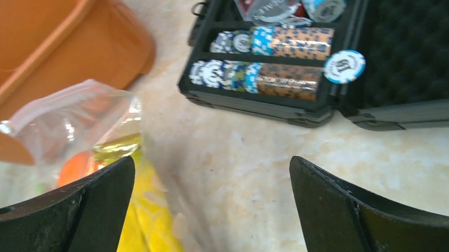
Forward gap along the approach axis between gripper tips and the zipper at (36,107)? approx. 11.1 centimetres
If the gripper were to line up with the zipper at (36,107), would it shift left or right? left
